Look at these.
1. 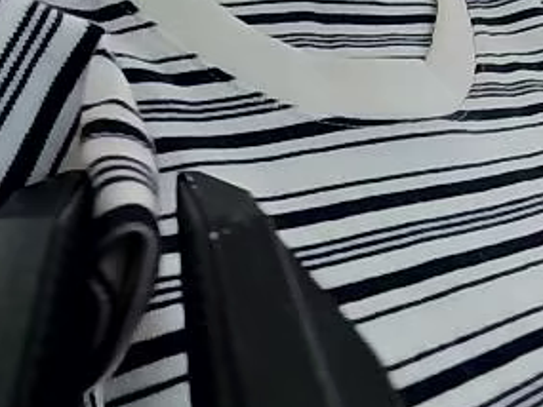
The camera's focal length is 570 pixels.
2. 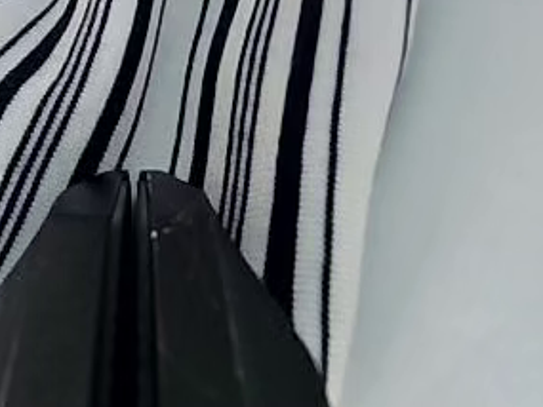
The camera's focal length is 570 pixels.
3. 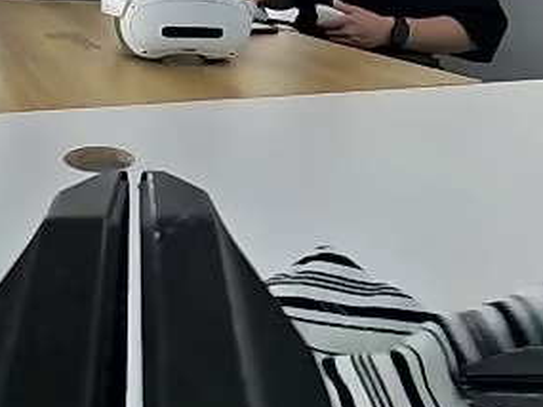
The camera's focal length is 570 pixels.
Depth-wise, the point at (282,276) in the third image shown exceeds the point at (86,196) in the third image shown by 203 mm.
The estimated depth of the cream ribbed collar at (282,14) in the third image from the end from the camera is 170 mm.
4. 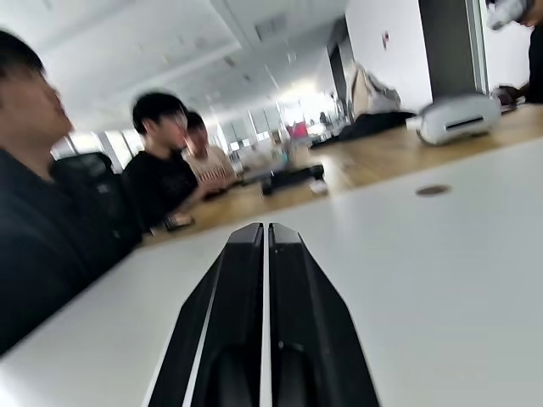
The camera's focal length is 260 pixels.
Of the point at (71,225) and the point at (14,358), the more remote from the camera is the point at (71,225).
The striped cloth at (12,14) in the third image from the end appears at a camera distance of 112 mm.
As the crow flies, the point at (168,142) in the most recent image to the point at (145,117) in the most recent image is 116 mm.
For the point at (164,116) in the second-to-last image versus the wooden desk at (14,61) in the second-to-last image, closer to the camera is the point at (164,116) in the second-to-last image.
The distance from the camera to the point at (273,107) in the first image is 145 mm.
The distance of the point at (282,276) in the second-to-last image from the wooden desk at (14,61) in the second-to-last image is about 501 mm.
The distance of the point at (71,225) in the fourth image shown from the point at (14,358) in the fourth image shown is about 263 mm.
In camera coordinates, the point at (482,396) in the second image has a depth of 96 mm.
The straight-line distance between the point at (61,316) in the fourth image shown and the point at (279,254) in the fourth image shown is 532 mm.
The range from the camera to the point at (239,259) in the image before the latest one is 73 mm.
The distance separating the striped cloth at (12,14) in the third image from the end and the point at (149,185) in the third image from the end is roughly 59 mm.
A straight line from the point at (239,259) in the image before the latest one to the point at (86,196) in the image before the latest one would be 24 mm long.
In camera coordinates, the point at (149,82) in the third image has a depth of 617 mm.
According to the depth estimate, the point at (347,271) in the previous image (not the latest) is 299 mm from the camera.
